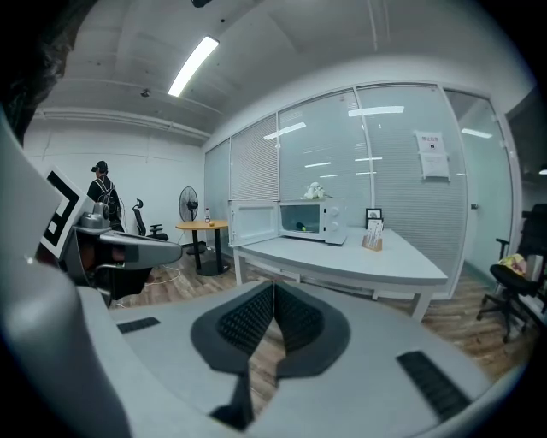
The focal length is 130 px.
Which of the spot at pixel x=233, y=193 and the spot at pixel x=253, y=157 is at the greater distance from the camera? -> The spot at pixel x=233, y=193
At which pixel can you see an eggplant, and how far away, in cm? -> Not in view
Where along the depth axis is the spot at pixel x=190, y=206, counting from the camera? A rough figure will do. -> 240 cm
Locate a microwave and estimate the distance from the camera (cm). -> x=311, y=220, 103 cm
